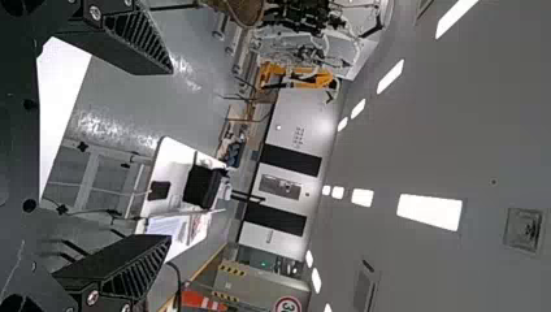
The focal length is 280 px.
Looking at this photo, what's the depth of the spot at (x=446, y=117) (m)? Just the number. Answer: 2.99
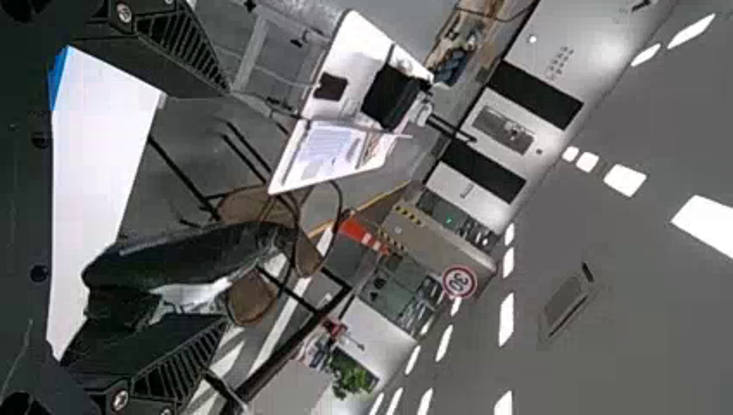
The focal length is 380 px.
Looking at this photo, what's the depth of the spot at (x=360, y=199) (m)? Just the number. Answer: 5.55
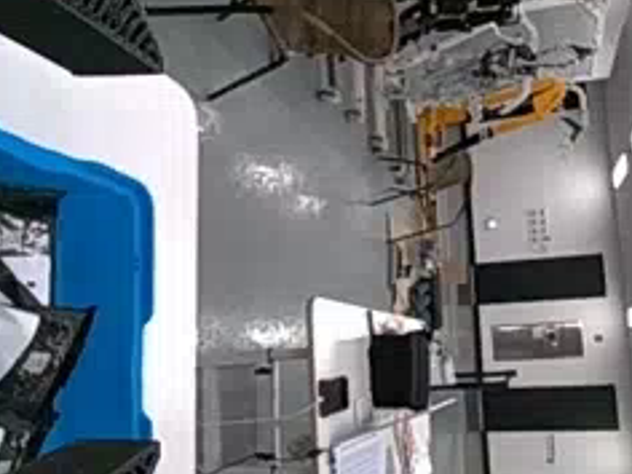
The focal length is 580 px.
Looking at this photo, what's the depth of the spot at (x=269, y=408) (m)? Just the number. Answer: 2.41
